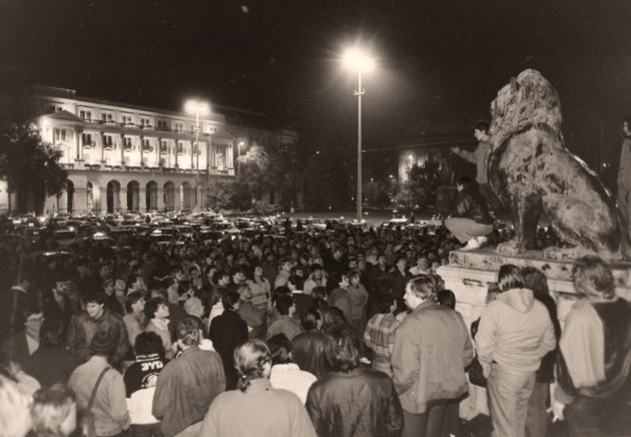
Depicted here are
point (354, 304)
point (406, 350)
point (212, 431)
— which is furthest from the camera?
point (354, 304)

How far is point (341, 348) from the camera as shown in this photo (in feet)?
12.5

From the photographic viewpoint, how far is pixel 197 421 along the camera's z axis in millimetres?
4523

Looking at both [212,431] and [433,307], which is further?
[433,307]

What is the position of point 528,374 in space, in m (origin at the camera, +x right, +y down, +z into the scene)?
(1.68, 1.23, 4.32)

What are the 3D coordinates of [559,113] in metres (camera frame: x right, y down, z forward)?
(2.52, -1.08, 5.67)

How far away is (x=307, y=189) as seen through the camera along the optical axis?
66.9 metres

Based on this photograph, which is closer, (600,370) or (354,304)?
(600,370)

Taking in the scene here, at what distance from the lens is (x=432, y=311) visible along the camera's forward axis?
14.4 ft

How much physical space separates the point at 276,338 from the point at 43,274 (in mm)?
7557

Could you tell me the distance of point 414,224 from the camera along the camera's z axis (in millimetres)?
30094

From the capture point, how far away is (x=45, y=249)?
1870 cm

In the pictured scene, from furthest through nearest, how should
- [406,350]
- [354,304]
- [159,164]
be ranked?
[159,164] > [354,304] > [406,350]

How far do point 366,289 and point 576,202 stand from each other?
4815 millimetres

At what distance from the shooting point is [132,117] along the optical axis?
78.2 m

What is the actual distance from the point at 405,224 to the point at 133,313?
25.4 m

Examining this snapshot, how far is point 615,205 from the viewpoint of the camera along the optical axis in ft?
17.5

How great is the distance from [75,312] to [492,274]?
213 inches

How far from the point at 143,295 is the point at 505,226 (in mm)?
15948

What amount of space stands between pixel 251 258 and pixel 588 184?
24.9ft

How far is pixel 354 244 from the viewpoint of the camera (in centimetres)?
1516

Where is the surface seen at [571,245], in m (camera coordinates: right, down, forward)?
(2.60, 0.27, 5.58)

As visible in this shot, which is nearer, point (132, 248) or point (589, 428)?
point (589, 428)
